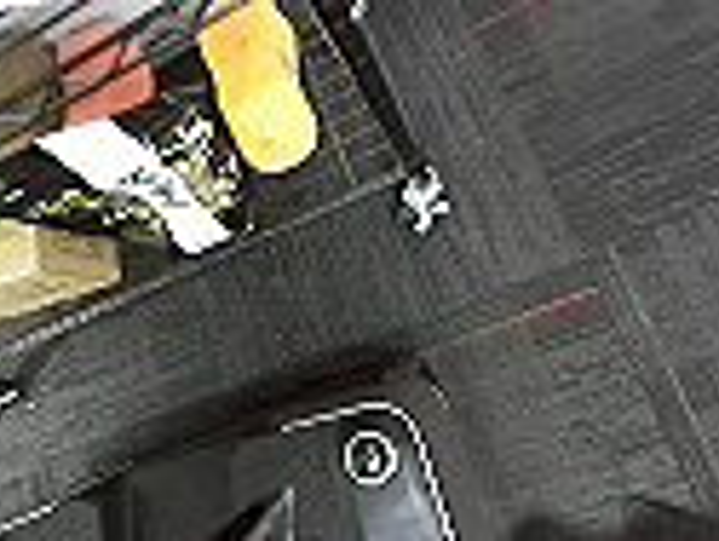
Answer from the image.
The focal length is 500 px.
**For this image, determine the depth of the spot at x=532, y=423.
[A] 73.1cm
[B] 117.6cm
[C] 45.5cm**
[A]

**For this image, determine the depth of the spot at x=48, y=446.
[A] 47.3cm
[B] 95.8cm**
[B]

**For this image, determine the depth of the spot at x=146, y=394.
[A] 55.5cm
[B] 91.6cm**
[B]

